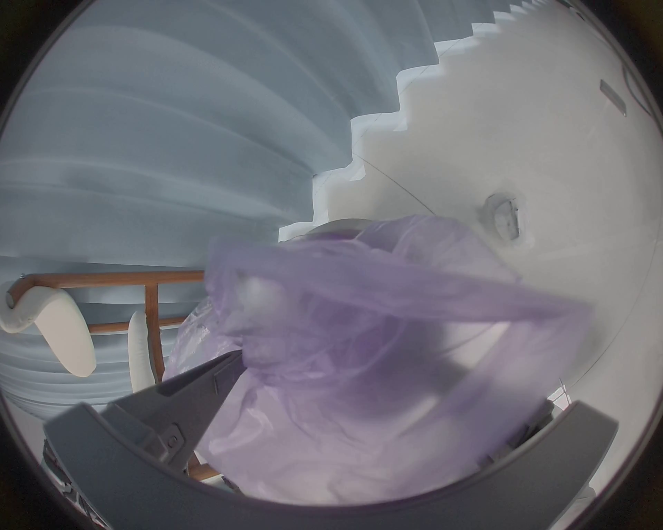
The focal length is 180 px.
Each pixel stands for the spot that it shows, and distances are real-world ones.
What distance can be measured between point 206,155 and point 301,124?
17.4 centimetres

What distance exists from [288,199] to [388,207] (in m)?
0.226

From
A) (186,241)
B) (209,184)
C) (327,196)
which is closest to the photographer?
(209,184)

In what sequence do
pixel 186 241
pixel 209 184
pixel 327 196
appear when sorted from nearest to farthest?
pixel 209 184, pixel 186 241, pixel 327 196

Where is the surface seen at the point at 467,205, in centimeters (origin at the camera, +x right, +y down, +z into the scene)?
(26.5, -11.6, 28.1)

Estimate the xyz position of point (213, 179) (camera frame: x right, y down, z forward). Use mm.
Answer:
(-196, -145, 252)

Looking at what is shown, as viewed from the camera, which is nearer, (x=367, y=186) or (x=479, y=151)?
(x=479, y=151)

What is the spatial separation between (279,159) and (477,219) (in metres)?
0.426

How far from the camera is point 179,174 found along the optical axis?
0.207m

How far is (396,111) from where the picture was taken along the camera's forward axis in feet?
1.092

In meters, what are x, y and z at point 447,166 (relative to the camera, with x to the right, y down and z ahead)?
(0.242, -0.203, 0.298)

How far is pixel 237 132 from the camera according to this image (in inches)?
10.47

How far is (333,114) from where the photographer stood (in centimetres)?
30.2

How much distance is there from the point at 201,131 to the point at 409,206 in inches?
16.51

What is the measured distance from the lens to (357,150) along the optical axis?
41.6 cm

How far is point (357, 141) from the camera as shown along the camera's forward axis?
1.363 feet

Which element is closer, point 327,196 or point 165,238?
point 165,238

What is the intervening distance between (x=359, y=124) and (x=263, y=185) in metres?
0.319

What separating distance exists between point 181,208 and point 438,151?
56.7 cm

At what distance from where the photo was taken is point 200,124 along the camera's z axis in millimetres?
212

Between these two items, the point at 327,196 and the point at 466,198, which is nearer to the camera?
the point at 466,198

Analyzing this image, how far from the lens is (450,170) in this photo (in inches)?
11.60

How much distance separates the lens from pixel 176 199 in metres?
0.282
